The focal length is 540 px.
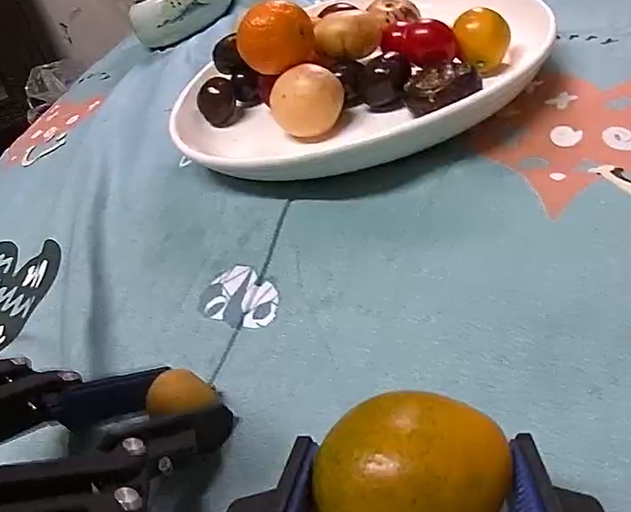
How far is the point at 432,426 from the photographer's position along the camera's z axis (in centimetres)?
9.7

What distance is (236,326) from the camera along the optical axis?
0.784 ft

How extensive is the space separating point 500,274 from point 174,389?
0.13 meters

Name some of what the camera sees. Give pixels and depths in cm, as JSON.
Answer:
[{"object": "citrus fruit", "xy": [412, 483], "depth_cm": 9.0}, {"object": "plate", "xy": [267, 159], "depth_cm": 26.1}, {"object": "small fruit", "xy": [179, 392], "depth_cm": 19.6}]

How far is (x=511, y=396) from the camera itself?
6.43 inches

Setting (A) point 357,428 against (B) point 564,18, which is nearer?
(A) point 357,428

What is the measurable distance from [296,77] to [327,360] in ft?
0.56

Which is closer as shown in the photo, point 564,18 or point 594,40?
point 594,40

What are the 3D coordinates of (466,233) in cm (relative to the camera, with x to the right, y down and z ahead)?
(6.3, -1.0, 22.2)

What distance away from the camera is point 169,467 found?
16.9 centimetres

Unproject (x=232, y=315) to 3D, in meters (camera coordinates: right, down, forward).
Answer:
(-0.038, 0.026, 0.245)

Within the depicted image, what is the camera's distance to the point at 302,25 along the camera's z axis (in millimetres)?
299

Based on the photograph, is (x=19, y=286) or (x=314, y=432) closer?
(x=314, y=432)

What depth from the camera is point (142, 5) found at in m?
0.62

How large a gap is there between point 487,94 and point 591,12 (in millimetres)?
193

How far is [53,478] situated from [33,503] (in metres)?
0.01

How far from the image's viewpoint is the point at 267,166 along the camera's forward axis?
0.27 meters

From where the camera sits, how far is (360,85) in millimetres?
310
